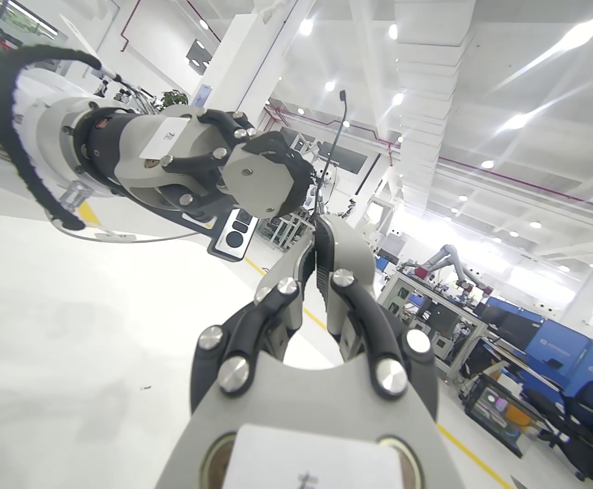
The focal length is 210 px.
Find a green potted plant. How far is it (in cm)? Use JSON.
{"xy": [173, 97], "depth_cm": 487.7}
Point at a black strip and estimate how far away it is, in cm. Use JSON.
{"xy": [363, 182], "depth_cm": 750.7}
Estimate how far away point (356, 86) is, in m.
6.064
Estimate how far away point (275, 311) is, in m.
0.076
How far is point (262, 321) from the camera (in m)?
0.072
